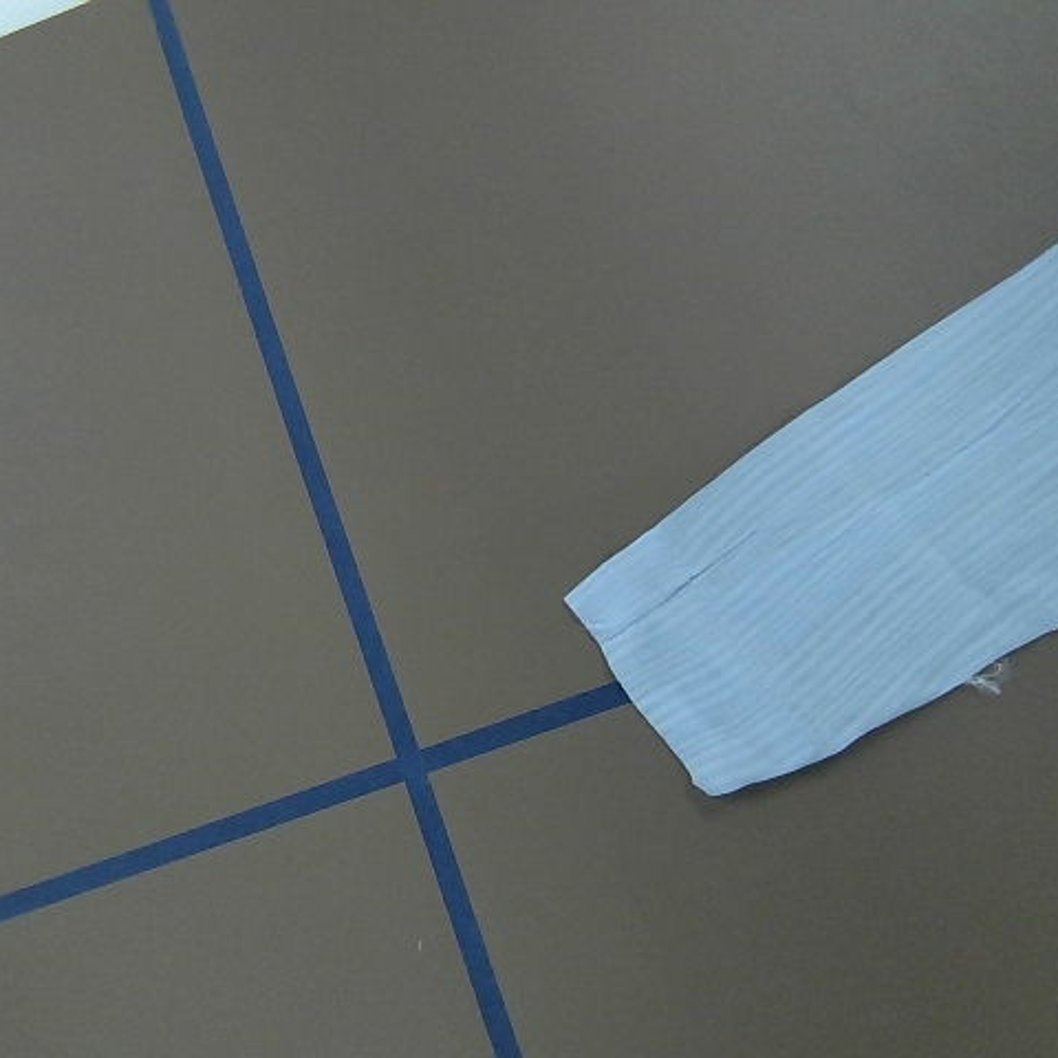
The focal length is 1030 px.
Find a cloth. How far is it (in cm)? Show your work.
Position in the image: (915, 530)
Endpoints: (830, 398), (1003, 653)
Size in the image = sqrt((1003 - 830)**2 + (653 - 398)**2) = 308 px
Real size ~ 12.2 cm
Depth = focal length * real size / size in the image = 1030 * 12.2 / 308 = 40.8 cm
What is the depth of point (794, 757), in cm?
40.7
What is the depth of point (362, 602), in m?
0.441
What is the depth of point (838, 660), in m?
0.412
